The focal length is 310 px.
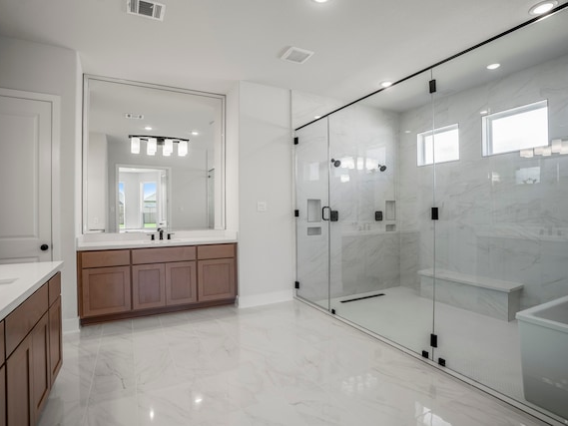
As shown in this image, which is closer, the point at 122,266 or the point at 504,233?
the point at 504,233

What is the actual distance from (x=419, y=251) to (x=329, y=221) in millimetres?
1299

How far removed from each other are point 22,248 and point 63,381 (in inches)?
54.9

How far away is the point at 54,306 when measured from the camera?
6.35 feet

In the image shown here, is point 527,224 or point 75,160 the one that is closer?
point 527,224

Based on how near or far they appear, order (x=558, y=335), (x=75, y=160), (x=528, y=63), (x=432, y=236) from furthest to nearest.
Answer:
(x=75, y=160) → (x=432, y=236) → (x=528, y=63) → (x=558, y=335)

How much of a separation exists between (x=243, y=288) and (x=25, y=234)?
2.24 metres

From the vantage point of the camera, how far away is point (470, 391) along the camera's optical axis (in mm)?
2033

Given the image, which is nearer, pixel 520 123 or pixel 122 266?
pixel 520 123

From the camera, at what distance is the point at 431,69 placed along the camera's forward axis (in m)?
2.48

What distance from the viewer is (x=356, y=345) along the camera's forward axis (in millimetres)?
2778

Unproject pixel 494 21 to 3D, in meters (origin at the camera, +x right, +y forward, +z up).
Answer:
(1.76, 2.60, 1.60)

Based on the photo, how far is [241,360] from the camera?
2.52 meters

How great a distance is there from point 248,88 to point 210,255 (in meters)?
2.12

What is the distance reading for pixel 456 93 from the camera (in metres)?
2.39

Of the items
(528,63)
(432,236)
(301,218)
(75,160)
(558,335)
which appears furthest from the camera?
(301,218)

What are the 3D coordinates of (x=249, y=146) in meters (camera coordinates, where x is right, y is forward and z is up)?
(-0.44, 3.96, 0.84)

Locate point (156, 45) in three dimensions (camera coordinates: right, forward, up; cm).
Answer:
(-121, 299, 158)

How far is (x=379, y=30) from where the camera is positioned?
9.09ft

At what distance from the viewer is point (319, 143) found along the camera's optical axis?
155 inches

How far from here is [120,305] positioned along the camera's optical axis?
3375mm

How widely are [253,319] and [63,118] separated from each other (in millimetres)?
2782

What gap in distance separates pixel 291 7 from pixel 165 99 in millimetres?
2216
